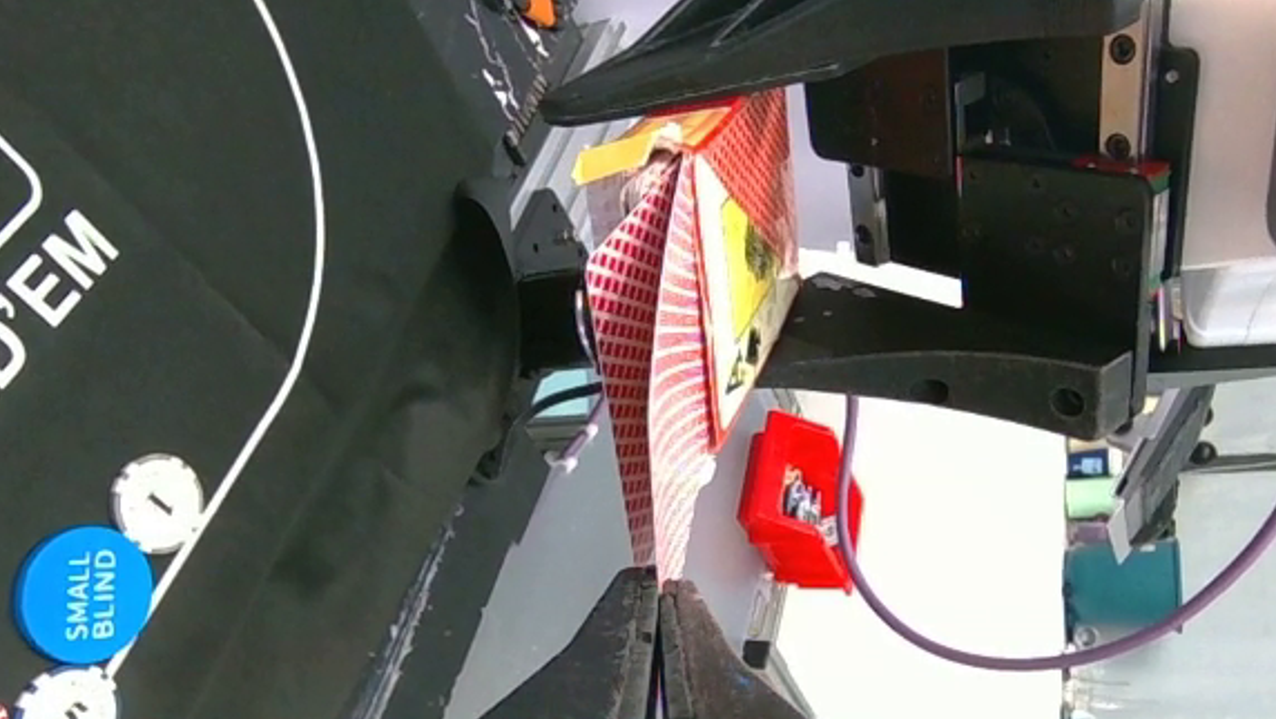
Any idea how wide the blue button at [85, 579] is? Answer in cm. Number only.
4.8
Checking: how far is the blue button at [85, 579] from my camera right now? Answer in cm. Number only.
35.2
